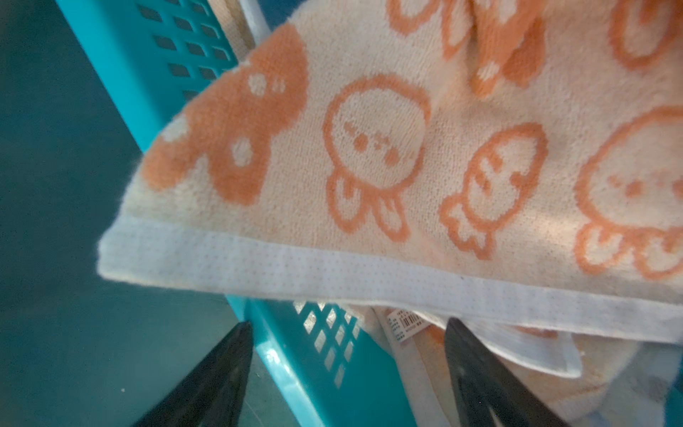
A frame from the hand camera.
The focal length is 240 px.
Guess how far pixel 169,320 is from the lens. -> 9.7 inches
Tell me how far into the scene pixel 69,332 sits, measured from the camera. -> 10.9 inches
Give me the depth of pixel 85,280. -> 9.9 inches
